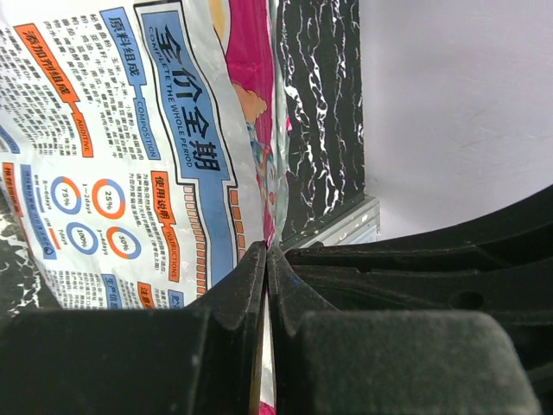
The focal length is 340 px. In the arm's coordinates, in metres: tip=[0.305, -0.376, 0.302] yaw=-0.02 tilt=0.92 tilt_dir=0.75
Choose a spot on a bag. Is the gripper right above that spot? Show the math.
Bag: pixel (130, 130)
Where the gripper would land: (199, 222)
Offset right in the picture ≈ -0.024 m
Offset up in the picture ≈ 0.050 m
Picture right, in the arm's axes = (cos(yaw), sin(yaw)) = (cos(-0.02), sin(-0.02)) = (1.000, -0.020)
Picture up, in the arm's axes = (-sin(yaw), cos(yaw)) = (0.020, 1.000)
Move = offset right × picture right + offset up × picture up = -0.024 × (1.000, -0.020) + 0.050 × (0.020, 1.000) = (-0.023, 0.050) m
New position = tip + move = (0.305, -0.376) + (-0.023, 0.050) = (0.282, -0.326) m
Length of the move = √((-0.023)² + 0.050²) = 0.055 m
Lined up (within 0.02 m)? 0.055 ≥ 0.02, so no
